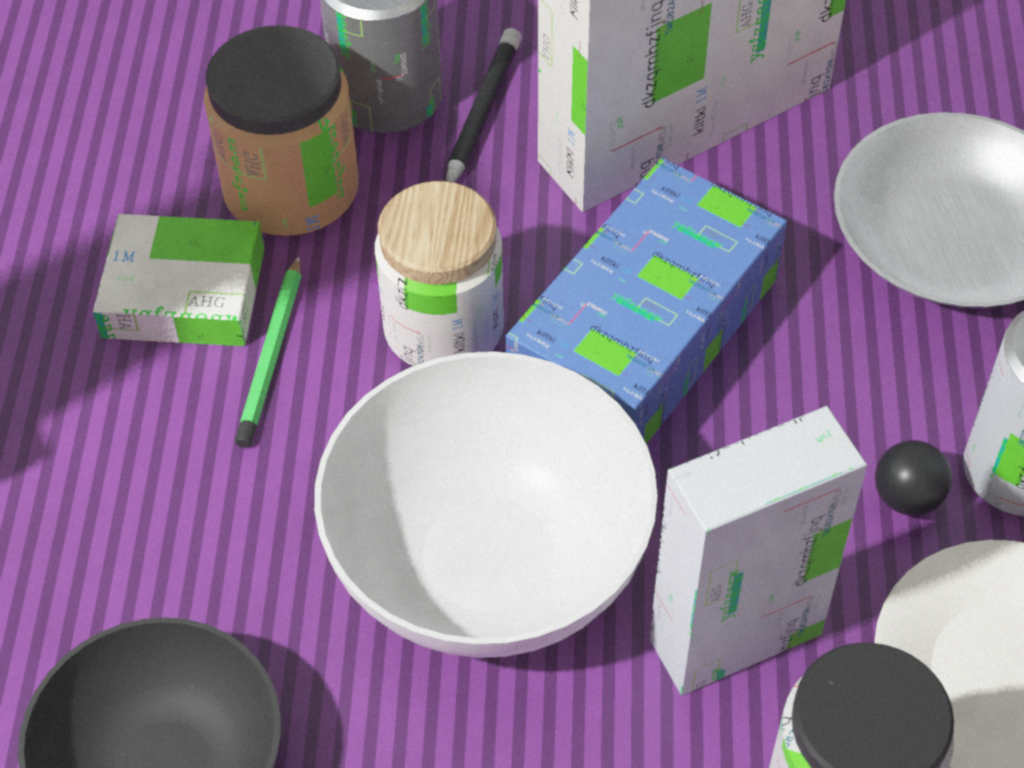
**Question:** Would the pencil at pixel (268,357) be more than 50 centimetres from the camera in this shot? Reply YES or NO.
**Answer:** YES

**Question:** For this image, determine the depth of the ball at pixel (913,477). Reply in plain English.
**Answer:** I'd estimate 103.6 centimetres.

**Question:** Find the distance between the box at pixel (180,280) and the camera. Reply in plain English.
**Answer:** Estimated at 113.5 centimetres.

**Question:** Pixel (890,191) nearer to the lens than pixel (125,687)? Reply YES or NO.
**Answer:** NO

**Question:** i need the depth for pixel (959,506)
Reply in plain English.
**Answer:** The depth is 107.1 centimetres.

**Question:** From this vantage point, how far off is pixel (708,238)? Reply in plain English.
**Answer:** It's roughly 111.2 centimetres from the lens.

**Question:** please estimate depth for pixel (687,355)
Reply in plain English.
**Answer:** The depth is 107.9 centimetres.

